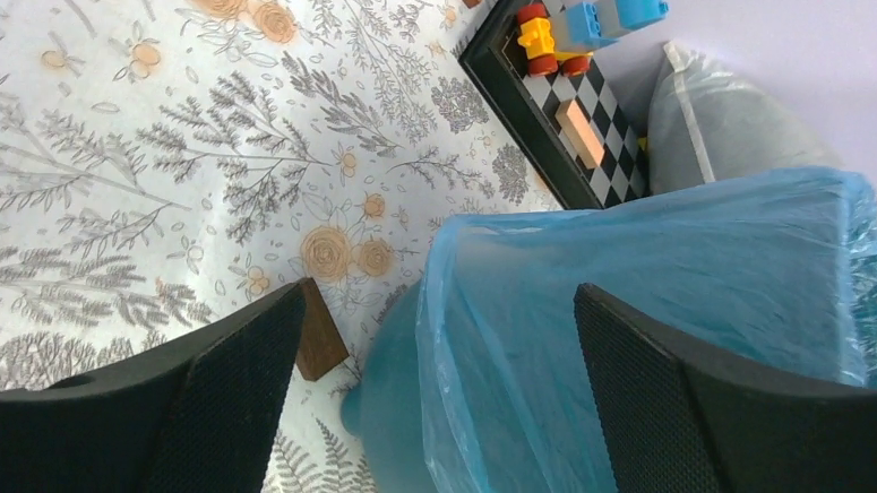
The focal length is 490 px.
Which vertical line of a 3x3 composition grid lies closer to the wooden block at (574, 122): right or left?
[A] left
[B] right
B
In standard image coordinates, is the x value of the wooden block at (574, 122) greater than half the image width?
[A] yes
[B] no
A
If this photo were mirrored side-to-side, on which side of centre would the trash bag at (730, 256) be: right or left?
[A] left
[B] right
A
